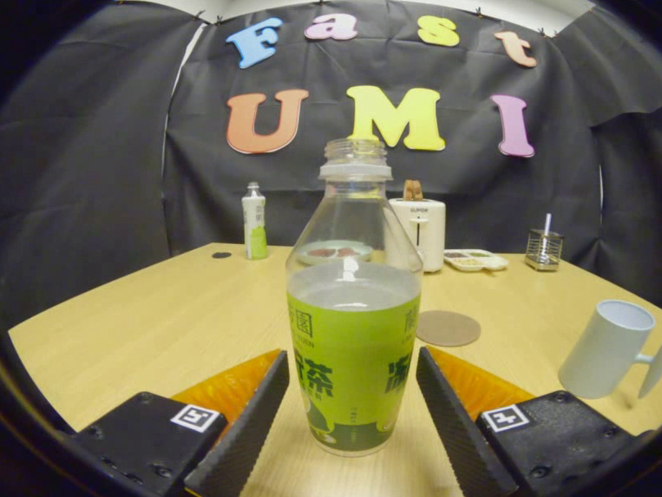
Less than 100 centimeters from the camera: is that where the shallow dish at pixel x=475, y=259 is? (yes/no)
Yes.
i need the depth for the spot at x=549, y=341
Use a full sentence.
Along the camera's viewing axis, the spot at x=549, y=341 is 20.9 centimeters out.
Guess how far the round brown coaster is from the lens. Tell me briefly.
The depth of the round brown coaster is 27.8 centimeters.
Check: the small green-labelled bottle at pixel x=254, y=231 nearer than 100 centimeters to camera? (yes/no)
Yes.
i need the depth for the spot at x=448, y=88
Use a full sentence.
As far as I can tell, the spot at x=448, y=88 is 72.4 centimeters from the camera.
